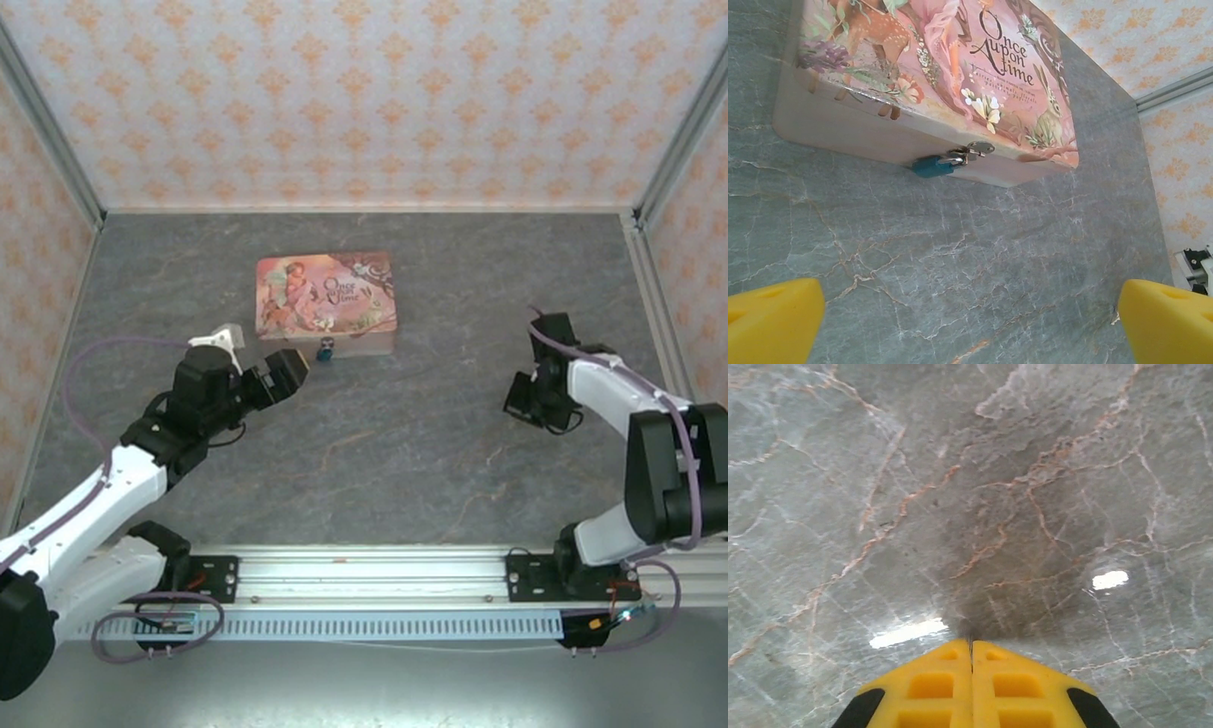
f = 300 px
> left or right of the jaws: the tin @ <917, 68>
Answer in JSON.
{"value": "left"}
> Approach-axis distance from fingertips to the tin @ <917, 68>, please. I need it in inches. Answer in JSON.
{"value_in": 4.8}
